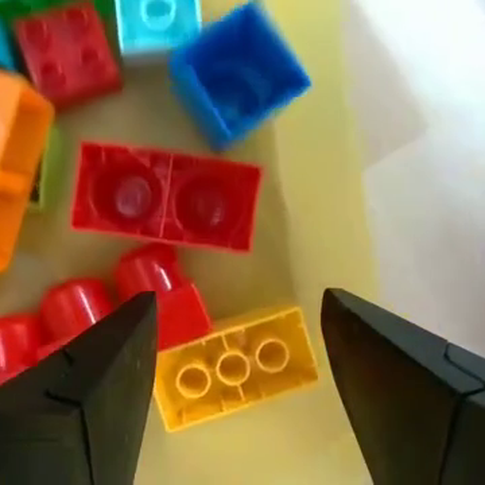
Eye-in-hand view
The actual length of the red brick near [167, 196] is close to 6 cm.
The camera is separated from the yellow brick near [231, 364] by 17 cm.
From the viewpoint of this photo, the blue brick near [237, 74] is 16 cm away.
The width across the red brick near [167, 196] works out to 3 cm.
